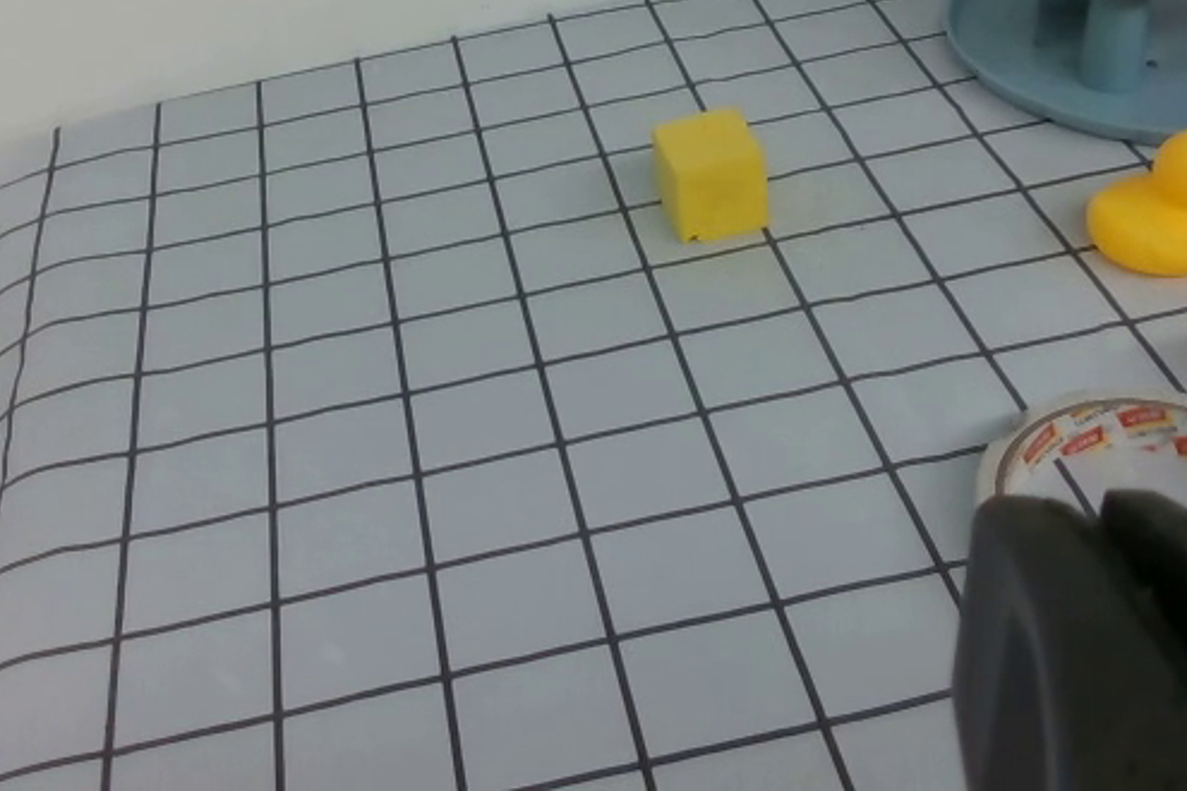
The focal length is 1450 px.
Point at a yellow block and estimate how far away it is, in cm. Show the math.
Pixel: (713, 180)
Endpoints: (700, 113), (721, 236)
Apparent span = √((721 − 700)² + (236 − 113)²) = 125 px
Physical span ≈ 4.7 cm
Distance = focal length × physical span / apparent span = 1450 × 4.7 / 125 = 54.5 cm
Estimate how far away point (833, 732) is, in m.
0.381
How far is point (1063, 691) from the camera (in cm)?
8.2
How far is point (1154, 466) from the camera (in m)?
0.438
